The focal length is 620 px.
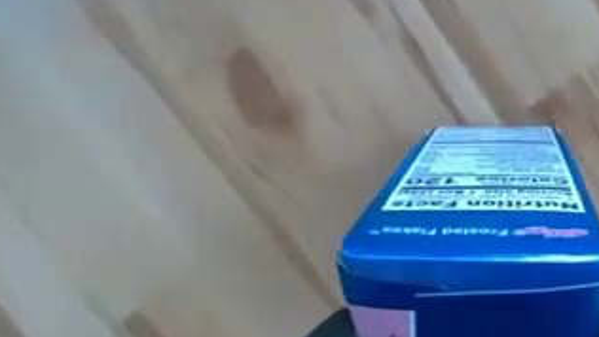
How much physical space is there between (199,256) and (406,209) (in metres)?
0.16

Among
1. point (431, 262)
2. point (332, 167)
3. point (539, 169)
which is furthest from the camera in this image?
point (332, 167)

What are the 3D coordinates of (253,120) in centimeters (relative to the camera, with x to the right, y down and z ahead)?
(-1.5, -1.7, 22.8)

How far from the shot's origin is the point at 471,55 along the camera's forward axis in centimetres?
19.7

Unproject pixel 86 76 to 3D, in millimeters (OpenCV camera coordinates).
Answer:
(-76, -33, 247)

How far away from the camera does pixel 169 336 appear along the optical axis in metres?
0.26

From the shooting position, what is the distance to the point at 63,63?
0.25 metres

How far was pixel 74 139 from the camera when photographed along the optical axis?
0.26m

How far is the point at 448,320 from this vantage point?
82 millimetres

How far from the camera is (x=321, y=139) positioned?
0.22 meters

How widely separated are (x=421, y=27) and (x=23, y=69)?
0.15 metres

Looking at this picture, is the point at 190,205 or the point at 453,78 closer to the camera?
the point at 453,78

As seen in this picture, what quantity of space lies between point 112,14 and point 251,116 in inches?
2.38

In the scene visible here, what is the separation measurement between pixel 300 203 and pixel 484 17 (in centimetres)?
9.1

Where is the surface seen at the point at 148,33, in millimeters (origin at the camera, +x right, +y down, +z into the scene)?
(-51, -47, 235)

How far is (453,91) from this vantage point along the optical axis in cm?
20.2

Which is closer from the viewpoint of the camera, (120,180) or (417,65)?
(417,65)

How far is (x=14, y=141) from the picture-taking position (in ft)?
0.87

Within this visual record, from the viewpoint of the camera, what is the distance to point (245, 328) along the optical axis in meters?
0.25

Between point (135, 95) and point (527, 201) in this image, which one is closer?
point (527, 201)

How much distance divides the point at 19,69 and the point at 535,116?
0.19 meters

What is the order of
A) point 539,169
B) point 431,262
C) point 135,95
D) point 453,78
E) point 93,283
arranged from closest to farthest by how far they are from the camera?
point 431,262 < point 539,169 < point 453,78 < point 135,95 < point 93,283

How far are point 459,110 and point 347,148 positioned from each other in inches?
1.63
